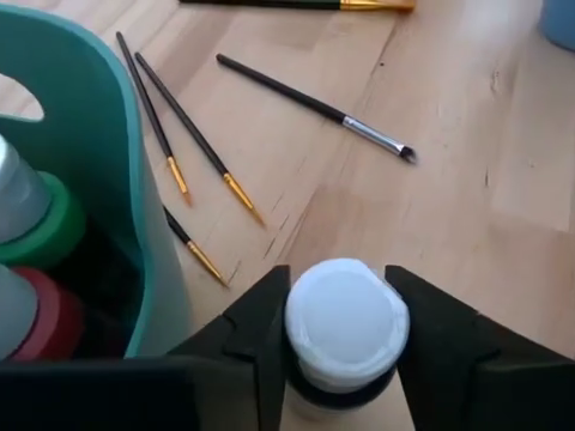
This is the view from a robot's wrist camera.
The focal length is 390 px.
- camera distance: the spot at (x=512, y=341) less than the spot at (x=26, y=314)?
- yes
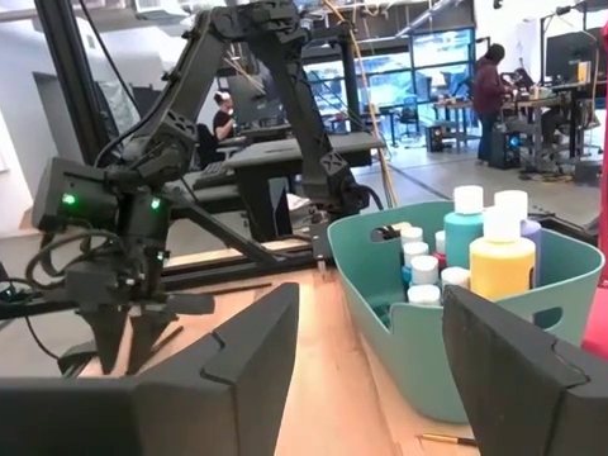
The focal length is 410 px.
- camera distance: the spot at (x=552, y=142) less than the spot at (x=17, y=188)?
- yes
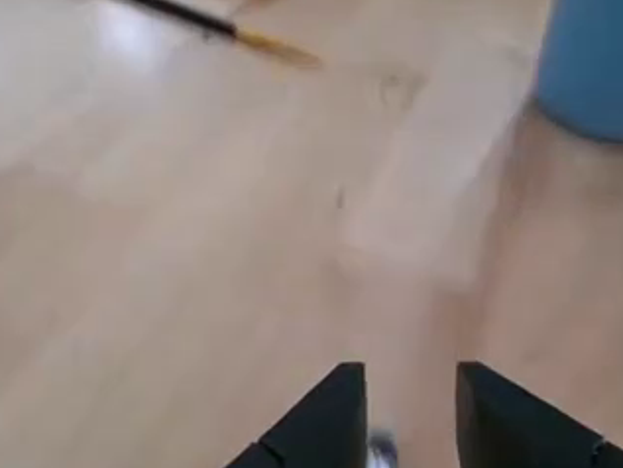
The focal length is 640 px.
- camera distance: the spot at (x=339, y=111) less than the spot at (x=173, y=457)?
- no
